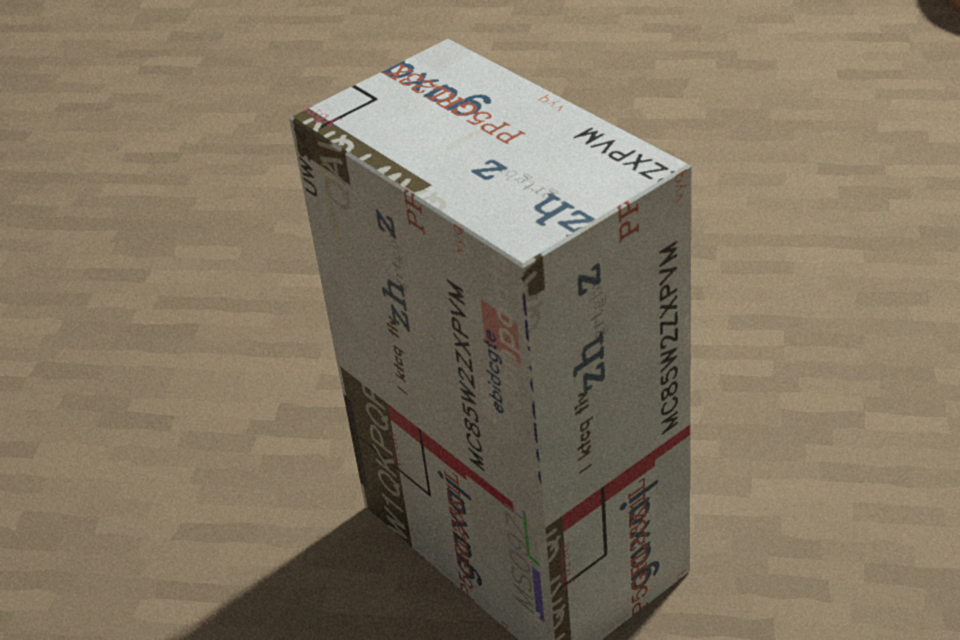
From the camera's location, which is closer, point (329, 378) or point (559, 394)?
point (559, 394)

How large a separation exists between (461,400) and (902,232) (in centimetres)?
28.4

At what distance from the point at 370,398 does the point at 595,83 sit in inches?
12.46

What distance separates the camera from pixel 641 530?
486 millimetres

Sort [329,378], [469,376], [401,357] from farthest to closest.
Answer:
[329,378], [401,357], [469,376]

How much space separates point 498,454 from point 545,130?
0.096 m

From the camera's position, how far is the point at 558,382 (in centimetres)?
41.9

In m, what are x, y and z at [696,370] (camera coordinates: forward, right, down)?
(0.599, 0.085, 0.020)

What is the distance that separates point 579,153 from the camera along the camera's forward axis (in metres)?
0.422

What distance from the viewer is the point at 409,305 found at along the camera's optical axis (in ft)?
1.468

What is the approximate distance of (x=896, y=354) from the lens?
1.956ft

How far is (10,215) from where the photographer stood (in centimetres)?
72.3

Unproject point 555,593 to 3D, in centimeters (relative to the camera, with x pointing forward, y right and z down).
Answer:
(46.9, 2.3, 8.4)

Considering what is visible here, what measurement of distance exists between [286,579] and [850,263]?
274 millimetres

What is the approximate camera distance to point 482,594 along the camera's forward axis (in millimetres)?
510

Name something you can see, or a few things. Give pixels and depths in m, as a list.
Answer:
- box [509,335]: 0.408 m

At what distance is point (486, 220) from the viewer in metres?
0.401

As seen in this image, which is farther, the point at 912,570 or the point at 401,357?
the point at 912,570
